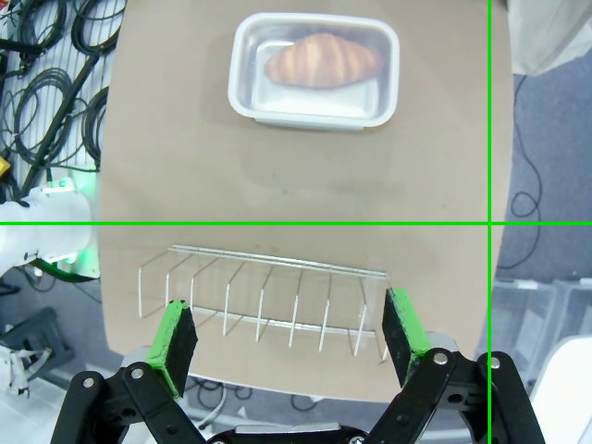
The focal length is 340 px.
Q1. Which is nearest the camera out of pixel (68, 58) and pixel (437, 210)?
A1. I'd say pixel (437, 210).

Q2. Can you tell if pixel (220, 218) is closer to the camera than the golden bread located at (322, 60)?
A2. No

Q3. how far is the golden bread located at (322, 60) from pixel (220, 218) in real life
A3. About 24.1 cm.

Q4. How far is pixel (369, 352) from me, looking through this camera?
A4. Maybe 45.1 cm.

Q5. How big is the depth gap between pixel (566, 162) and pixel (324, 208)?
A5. 71.4 cm behind.

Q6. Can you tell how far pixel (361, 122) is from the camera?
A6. Looks like 35.3 cm.

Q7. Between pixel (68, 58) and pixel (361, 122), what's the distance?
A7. Roughly 68.1 cm.

